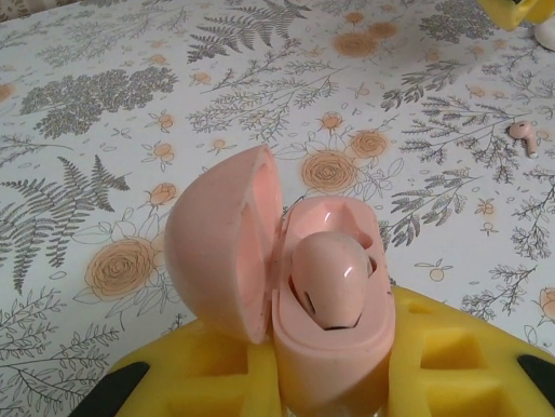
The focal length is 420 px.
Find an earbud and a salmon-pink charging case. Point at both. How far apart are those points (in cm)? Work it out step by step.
Earbud: pixel (332, 265), depth ≈ 6.4 cm
Salmon-pink charging case: pixel (230, 243), depth ≈ 6.2 cm
Gap in the image plane ≈ 1.6 cm
Depth gap = 6.4 - 6.2 = 0.2 cm
Distance = √(gap in the image plane² + depth gap²) = √(1.6² + 0.2²) = 1.6 cm
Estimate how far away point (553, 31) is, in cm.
40.9
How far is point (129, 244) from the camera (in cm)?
26.4
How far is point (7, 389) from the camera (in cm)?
20.6
